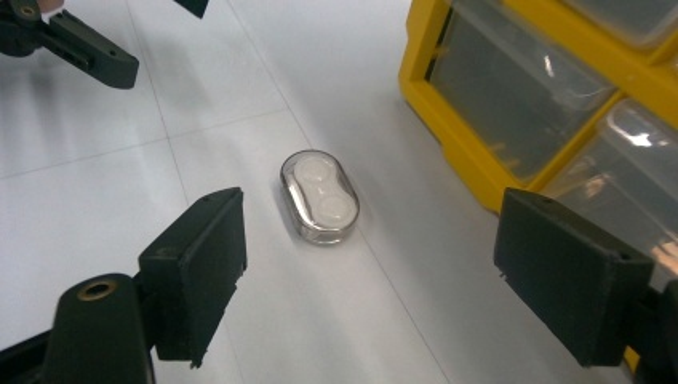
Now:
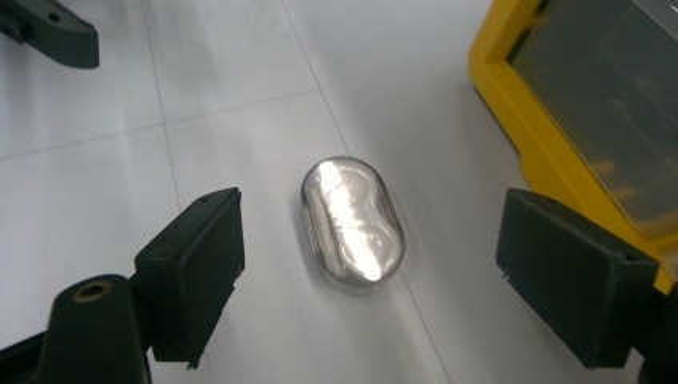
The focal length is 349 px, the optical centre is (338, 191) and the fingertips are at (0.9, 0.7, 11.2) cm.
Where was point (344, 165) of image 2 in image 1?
[311, 156]
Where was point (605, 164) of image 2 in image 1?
[499, 146]
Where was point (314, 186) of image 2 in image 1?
[289, 173]
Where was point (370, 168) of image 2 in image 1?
[331, 157]
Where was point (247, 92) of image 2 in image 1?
[232, 112]
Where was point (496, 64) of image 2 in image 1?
[417, 82]
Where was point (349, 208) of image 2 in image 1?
[317, 185]
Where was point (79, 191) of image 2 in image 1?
[104, 190]
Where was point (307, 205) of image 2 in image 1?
[286, 185]
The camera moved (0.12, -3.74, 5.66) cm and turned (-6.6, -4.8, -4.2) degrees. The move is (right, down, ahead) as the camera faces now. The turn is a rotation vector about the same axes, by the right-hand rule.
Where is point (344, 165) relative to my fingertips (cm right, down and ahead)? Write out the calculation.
Same point in image 1: (311, 156)
Lens distortion: small
With the camera's turn undone = (311, 156) rotated by (6.6, 4.8, 4.2) degrees = (344, 114)
Disparity in y = 114 − 165 = -51 px
Pixels from centre = 114 − 191 = -77 px
Depth = (focal length × move down − pixels from centre × move ahead) ÷ disparity = (349 × (-3.74) − (-77) × 5.66) ÷ (-51) = (-1305.26 − (-435.82)) ÷ (-51) = -869.44 ÷ (-51) = 17.0 cm
Right of the camera = (x − centre x) × depth ÷ focal length = (344 − 338) × 17.0 ÷ 349 = 0.3 cm
Down from the camera = (y − centre y) × depth ÷ focal length = (165 − 191) × 17.0 ÷ 349 = -1.3 cm
From the fingertips = (right, down, depth) − fingertips = (0.3, -1.3, 17.0) − (0.9, 0.7, 11.2) = (-0.6, -2.0, 5.8) cm
Between the fingers? no
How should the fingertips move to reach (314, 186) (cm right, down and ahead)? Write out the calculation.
Same point in image 1: (289, 173)
Lens distortion: small
With the camera's turn undone = (289, 173) rotated by (6.6, 4.8, 4.2) degrees = (321, 130)
Disparity in y = 130 − 186 = -56 px
Pixels from centre = 130 − 191 = -61 px
Depth = (focal length × move down − pixels from centre × move ahead) ÷ disparity = (349 × (-3.74) − (-61) × 5.66) ÷ (-56) = (-1305.26 − (-345.26)) ÷ (-56) = -960 ÷ (-56) = 17.1 cm
Right of the camera = (x − centre x) × depth ÷ focal length = (314 − 338) × 17.1 ÷ 349 = -1.2 cm
Down from the camera = (y − centre y) × depth ÷ focal length = (186 − 191) × 17.1 ÷ 349 = -0.2 cm
From the fingertips = (right, down, depth) − fingertips = (-1.2, -0.2, 17.1) − (0.9, 0.7, 11.2) = (-2.1, -0.9, 5.9) cm
Between the fingers? no
